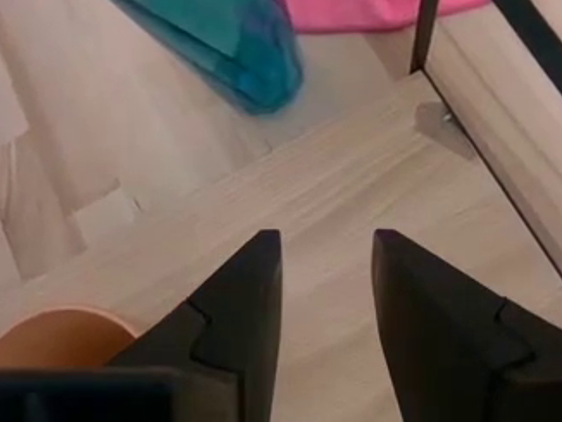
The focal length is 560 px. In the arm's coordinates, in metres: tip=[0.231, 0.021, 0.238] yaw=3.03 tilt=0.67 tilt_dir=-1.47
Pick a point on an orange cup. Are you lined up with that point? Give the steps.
Orange cup: at (69, 338)
Going straight down, the gripper lands at: (368, 302)
Offset right in the image ~ -0.120 m
Offset up in the image ~ -0.019 m
Image right, in the arm's axes = (cos(yaw), sin(yaw)) = (cos(3.03), sin(3.03)) = (-0.994, 0.111)
Image up, in the arm's axes = (-sin(yaw), cos(yaw)) = (-0.111, -0.994)
Move = offset right * image right + offset up * image up = -0.120 * (-0.994, 0.111) + (-0.019) * (-0.111, -0.994) = (0.121, 0.006) m
Target = tip + move = (0.231, 0.021) + (0.121, 0.006) = (0.352, 0.027) m
Length of the move = sqrt(0.121**2 + 0.006**2) = 0.121 m
Lined up (within 0.02 m)? 0.121 >= 0.02, so no
